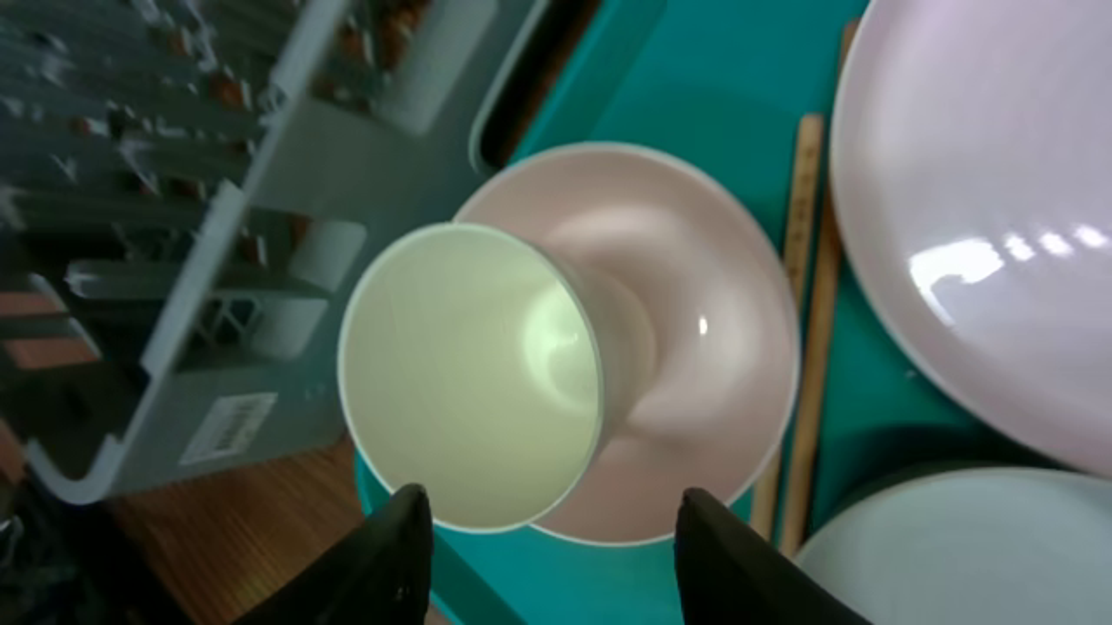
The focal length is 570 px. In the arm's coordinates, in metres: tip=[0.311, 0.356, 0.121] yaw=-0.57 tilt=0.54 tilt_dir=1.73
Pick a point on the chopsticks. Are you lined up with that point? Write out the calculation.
Chopsticks: pixel (819, 330)
Where the gripper would land: (672, 398)
Offset right in the image ≈ 0.048 m
Offset up in the image ≈ 0.026 m
Image right, in the arm's axes = (cos(yaw), sin(yaw)) = (cos(-0.57), sin(-0.57)) = (0.842, -0.540)
Image up, in the arm's axes = (-sin(yaw), cos(yaw)) = (0.540, 0.842)
Move = offset right · image right + offset up · image up = 0.048 · (0.842, -0.540) + 0.026 · (0.540, 0.842) = (0.054, -0.004) m
Goal = tip + move = (0.311, 0.356) + (0.054, -0.004) = (0.365, 0.352) m
Distance to move = √(0.054² + (-0.004)²) = 0.054 m
Lined up (within 0.02 m)? 0.054 ≥ 0.02, so no
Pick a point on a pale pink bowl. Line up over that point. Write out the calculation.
Pale pink bowl: pixel (695, 349)
Where the gripper would land: (672, 398)
Offset right in the image ≈ 0.008 m
Offset up in the image ≈ 0.017 m
Image right, in the arm's axes = (cos(yaw), sin(yaw)) = (cos(-0.57), sin(-0.57)) = (0.842, -0.540)
Image up, in the arm's axes = (-sin(yaw), cos(yaw)) = (0.540, 0.842)
Move = offset right · image right + offset up · image up = 0.008 · (0.842, -0.540) + 0.017 · (0.540, 0.842) = (0.016, 0.010) m
Goal = tip + move = (0.311, 0.356) + (0.016, 0.010) = (0.327, 0.366) m
Distance to move = √(0.016² + 0.010²) = 0.019 m
Lined up before moving (within 0.02 m)? 0.019 < 0.02, so yes
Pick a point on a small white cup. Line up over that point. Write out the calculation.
Small white cup: pixel (466, 372)
Where the gripper would land: (672, 398)
Offset right in the image ≈ -0.057 m
Offset up in the image ≈ 0.012 m
Image right, in the arm's axes = (cos(yaw), sin(yaw)) = (cos(-0.57), sin(-0.57)) = (0.842, -0.540)
Image up, in the arm's axes = (-sin(yaw), cos(yaw)) = (0.540, 0.842)
Move = offset right · image right + offset up · image up = -0.057 · (0.842, -0.540) + 0.012 · (0.540, 0.842) = (-0.042, 0.041) m
Goal = tip + move = (0.311, 0.356) + (-0.042, 0.041) = (0.269, 0.397) m
Distance to move = √((-0.042)² + 0.041²) = 0.059 m
Lined up before moving (within 0.02 m)? 0.059 ≥ 0.02, so no
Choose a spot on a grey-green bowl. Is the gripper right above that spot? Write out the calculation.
Grey-green bowl: pixel (956, 565)
Where the gripper would land: (672, 398)
Offset right in the image ≈ 0.086 m
Offset up in the image ≈ -0.043 m
Image right, in the arm's axes = (cos(yaw), sin(yaw)) = (cos(-0.57), sin(-0.57)) = (0.842, -0.540)
Image up, in the arm's axes = (-sin(yaw), cos(yaw)) = (0.540, 0.842)
Move = offset right · image right + offset up · image up = 0.086 · (0.842, -0.540) + (-0.043) · (0.540, 0.842) = (0.049, -0.083) m
Goal = tip + move = (0.311, 0.356) + (0.049, -0.083) = (0.360, 0.273) m
Distance to move = √(0.049² + (-0.083)²) = 0.096 m
Lined up (within 0.02 m)? 0.096 ≥ 0.02, so no
